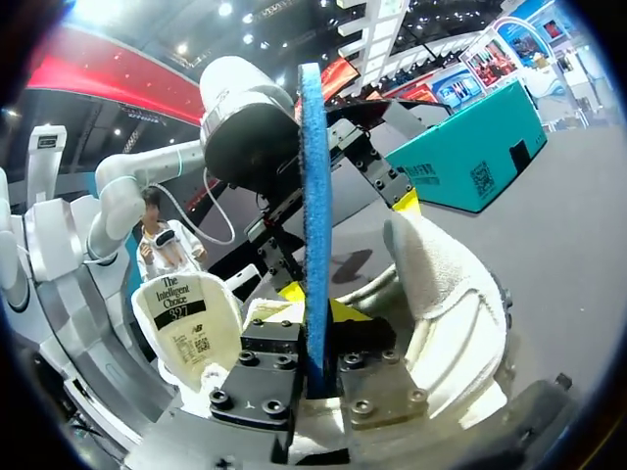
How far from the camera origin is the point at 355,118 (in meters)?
2.36

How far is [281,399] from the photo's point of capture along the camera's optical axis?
4.1 cm

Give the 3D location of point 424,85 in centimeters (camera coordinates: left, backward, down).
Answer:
(-343.0, -489.5, -449.0)

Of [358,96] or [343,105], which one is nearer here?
[343,105]

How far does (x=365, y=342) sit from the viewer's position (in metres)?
0.07

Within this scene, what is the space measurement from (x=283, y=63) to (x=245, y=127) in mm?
6265

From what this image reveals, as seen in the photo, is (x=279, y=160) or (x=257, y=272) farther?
(x=257, y=272)

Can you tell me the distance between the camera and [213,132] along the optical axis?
0.10 m

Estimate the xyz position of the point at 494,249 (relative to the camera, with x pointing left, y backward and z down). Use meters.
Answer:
(-0.194, -0.166, 0.026)

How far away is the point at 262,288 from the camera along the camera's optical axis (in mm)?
671

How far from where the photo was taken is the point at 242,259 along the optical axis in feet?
8.36

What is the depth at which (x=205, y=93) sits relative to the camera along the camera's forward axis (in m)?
0.20

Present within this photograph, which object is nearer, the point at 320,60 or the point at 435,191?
the point at 435,191

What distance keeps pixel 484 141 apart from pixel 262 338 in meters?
0.35

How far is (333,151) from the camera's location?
0.14 meters

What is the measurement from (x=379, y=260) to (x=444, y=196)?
17.2cm

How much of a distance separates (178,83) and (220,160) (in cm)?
591.7
